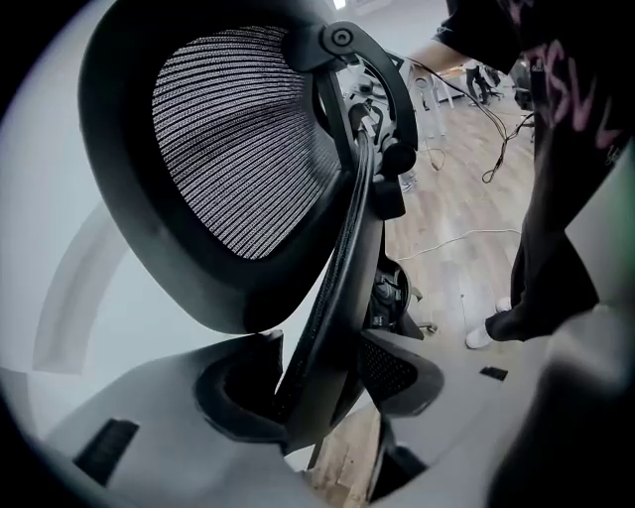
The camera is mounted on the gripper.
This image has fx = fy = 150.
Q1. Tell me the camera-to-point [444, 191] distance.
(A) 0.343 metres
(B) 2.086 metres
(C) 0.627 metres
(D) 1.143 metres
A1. D

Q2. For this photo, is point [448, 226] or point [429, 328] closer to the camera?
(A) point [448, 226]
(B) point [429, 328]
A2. B

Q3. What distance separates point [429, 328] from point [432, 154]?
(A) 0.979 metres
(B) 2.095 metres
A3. B

